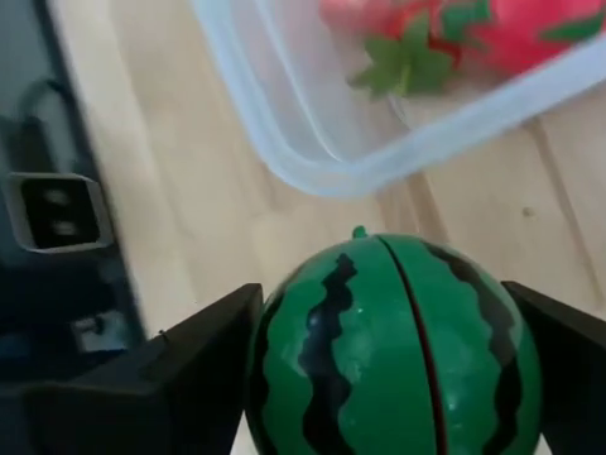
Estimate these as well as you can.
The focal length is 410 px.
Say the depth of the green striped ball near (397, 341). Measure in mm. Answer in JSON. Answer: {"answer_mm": 64}
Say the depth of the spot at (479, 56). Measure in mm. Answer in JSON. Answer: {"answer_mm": 123}
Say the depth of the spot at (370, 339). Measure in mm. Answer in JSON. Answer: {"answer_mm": 64}
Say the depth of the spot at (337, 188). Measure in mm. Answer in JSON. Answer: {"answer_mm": 95}
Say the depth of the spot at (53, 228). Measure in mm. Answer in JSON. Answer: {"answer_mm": 225}
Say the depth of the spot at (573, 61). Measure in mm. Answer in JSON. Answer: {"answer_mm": 71}
